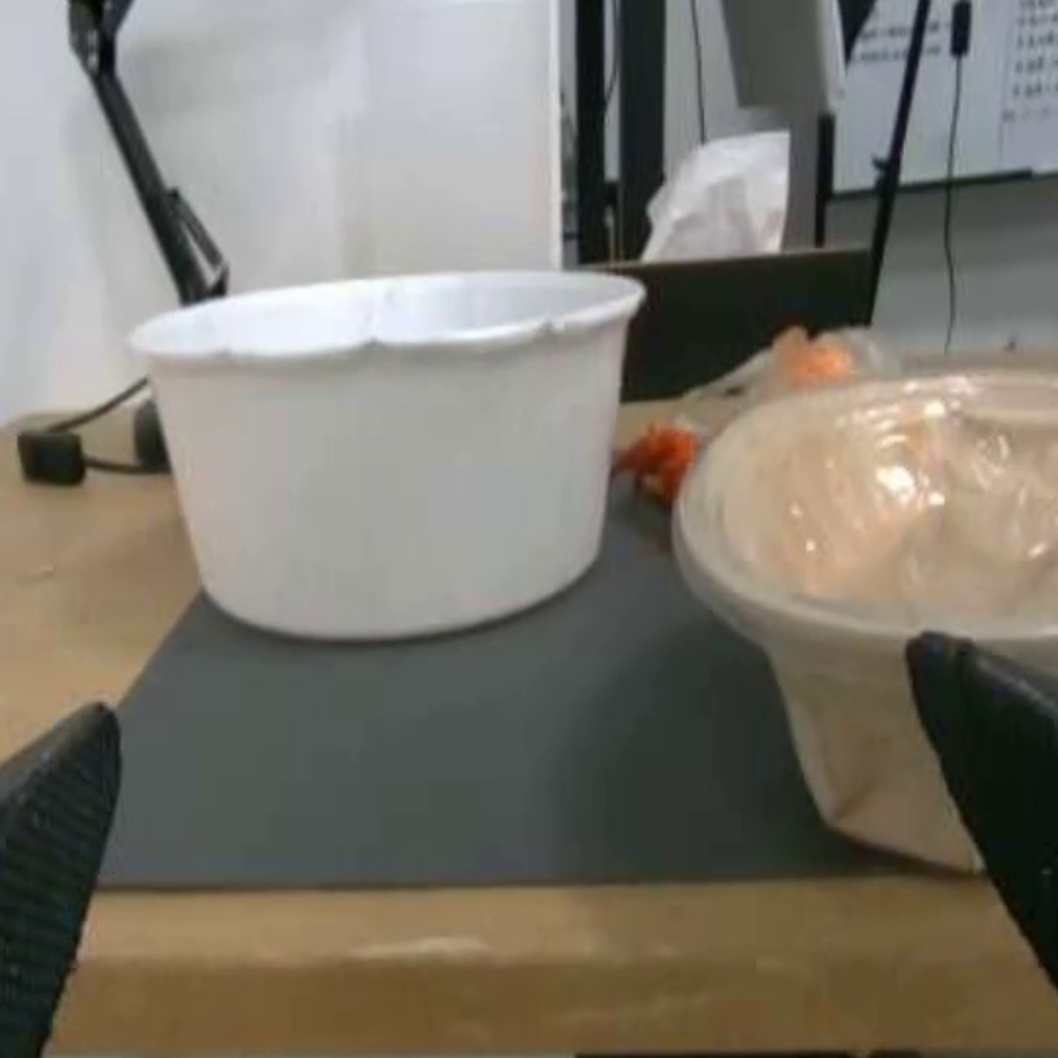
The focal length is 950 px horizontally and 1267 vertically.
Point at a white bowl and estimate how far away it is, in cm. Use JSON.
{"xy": [392, 444], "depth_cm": 34.7}
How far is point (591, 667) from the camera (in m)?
0.356
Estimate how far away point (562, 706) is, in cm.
33.2
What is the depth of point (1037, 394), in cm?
31.9
